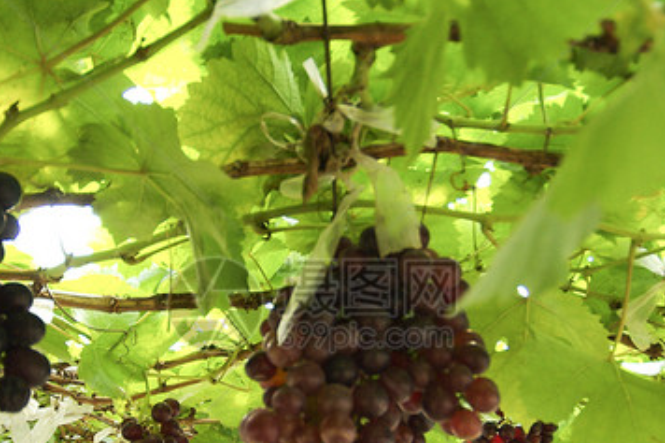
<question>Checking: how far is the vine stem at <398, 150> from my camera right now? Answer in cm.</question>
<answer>About 50.0 centimeters</answer>
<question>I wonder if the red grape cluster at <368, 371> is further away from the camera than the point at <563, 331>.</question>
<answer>No</answer>
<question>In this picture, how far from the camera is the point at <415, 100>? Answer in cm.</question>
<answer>About 34.9 centimeters</answer>
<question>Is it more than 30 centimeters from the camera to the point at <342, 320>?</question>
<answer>Yes</answer>
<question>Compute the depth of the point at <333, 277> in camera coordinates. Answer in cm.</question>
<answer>About 45.0 centimeters</answer>
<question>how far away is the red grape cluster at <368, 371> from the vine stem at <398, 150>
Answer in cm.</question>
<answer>About 13.6 centimeters</answer>
